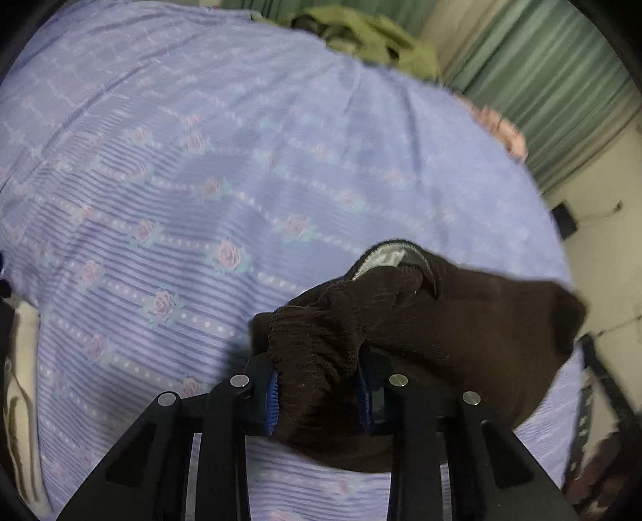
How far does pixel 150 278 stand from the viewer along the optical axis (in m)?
0.158

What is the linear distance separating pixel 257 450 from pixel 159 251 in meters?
0.167

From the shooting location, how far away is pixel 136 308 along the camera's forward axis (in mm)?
147

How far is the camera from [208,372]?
0.490 feet

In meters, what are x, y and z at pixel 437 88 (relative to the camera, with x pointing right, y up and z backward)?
(0.482, 0.741, -0.698)

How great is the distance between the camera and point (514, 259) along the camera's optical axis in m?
0.334

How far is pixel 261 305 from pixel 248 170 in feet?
0.414

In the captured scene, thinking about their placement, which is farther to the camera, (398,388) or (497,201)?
(497,201)

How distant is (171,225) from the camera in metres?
0.174

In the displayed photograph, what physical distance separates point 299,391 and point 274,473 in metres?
0.114

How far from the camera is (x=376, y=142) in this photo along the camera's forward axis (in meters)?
0.294

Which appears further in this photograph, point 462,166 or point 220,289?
point 462,166

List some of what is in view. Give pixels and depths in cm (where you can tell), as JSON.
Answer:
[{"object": "pants", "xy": [321, 340], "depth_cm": 9.9}, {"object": "waistband", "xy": [380, 256]}]

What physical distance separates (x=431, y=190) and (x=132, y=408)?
40.1cm

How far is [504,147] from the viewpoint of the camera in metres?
0.739

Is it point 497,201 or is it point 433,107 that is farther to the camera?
point 433,107

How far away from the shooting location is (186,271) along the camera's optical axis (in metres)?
0.166

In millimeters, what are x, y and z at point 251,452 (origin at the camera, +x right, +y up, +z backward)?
(-46, -127, -135)
